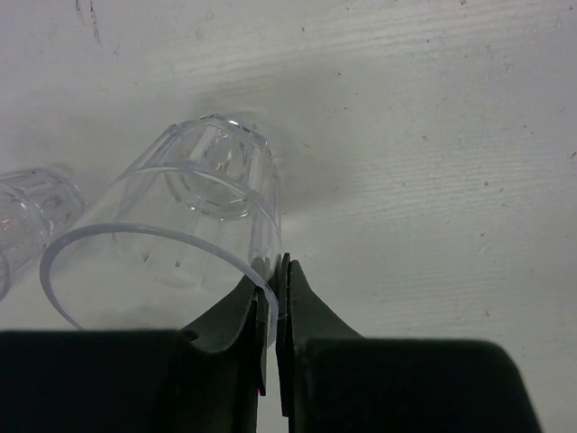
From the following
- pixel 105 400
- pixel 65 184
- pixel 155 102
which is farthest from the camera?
pixel 65 184

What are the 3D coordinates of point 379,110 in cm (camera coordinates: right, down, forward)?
(4.5, -5.8, 18.6)

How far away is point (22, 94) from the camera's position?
0.207 m

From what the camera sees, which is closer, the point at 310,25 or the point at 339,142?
the point at 310,25

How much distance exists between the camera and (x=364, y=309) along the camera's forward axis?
0.237 m

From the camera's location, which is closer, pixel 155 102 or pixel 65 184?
pixel 155 102

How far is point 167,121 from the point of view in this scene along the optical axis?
0.663 ft

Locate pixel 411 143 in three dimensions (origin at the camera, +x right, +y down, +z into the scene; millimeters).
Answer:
(64, -41, 191)

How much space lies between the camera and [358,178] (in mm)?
202

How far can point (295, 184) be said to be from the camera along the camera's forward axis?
0.208m

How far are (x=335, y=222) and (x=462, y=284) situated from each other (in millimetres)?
90

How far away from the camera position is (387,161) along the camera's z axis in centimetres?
19.6

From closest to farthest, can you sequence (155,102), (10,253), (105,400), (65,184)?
(105,400) < (10,253) < (155,102) < (65,184)

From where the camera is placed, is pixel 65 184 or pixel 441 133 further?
pixel 65 184

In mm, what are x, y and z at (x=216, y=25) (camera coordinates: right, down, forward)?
(-40, -100, 179)

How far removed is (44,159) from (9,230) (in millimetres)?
67

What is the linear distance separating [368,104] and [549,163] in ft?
0.336

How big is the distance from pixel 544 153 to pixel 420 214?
0.229 ft

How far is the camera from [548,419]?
25.5cm

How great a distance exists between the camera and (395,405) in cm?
3.6

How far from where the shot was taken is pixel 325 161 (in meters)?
0.200

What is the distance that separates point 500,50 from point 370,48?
2.45 inches

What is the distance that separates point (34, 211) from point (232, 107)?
12.1cm
